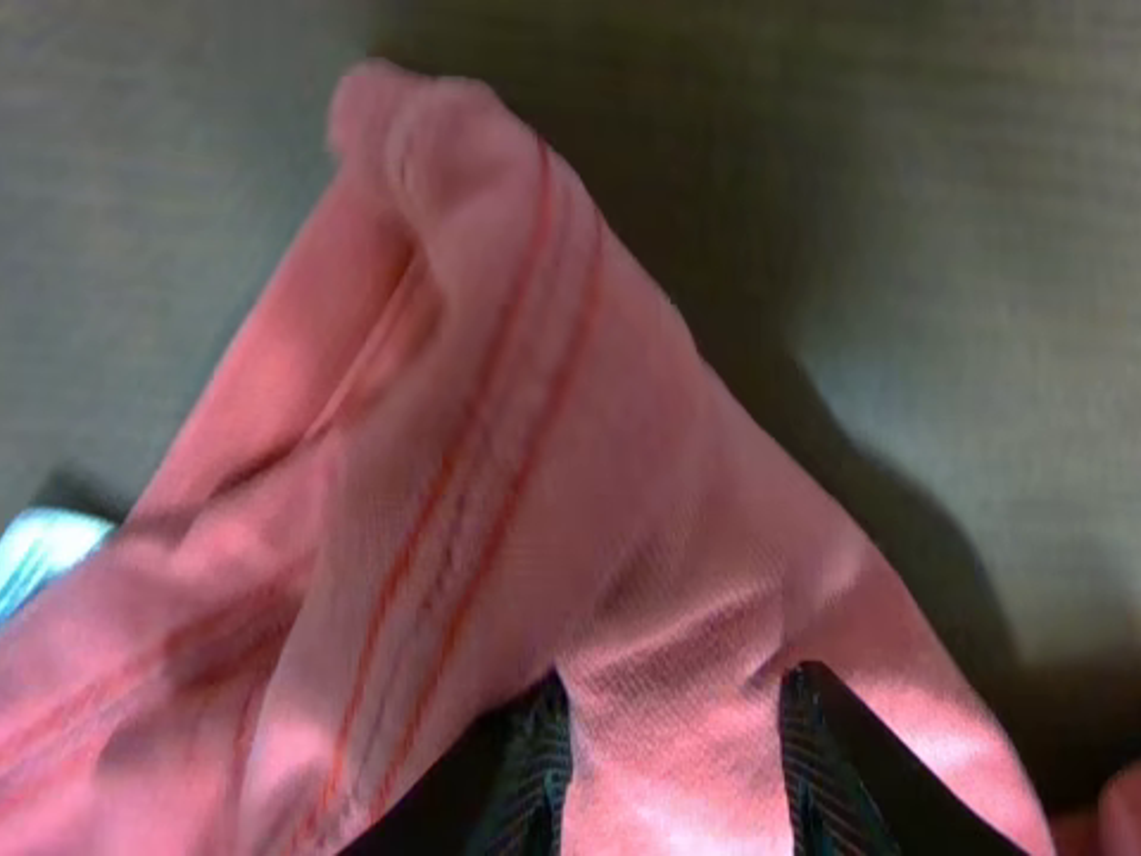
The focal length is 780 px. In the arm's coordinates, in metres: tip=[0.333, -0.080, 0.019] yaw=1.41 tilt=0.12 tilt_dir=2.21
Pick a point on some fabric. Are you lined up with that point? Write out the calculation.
Fabric: at (476, 500)
Going straight down, the gripper lands at: (663, 664)
Error right in the image ≈ -0.023 m
Error up in the image ≈ 0.024 m
Image right, in the arm's axes = (cos(yaw), sin(yaw)) = (cos(1.41), sin(1.41)) = (0.160, 0.987)
Image up, in the arm's axes = (-sin(yaw), cos(yaw)) = (-0.987, 0.160)
Move = error right * image right + error up * image up = -0.023 * (0.160, 0.987) + 0.024 * (-0.987, 0.160) = (-0.027, -0.019) m
Target = tip + move = (0.333, -0.080) + (-0.027, -0.019) = (0.306, -0.099) m
Length of the move = sqrt((-0.027)^2 + (-0.019)^2) = 0.033 m
Lined up (within 0.02 m)? 0.033 >= 0.02, so no
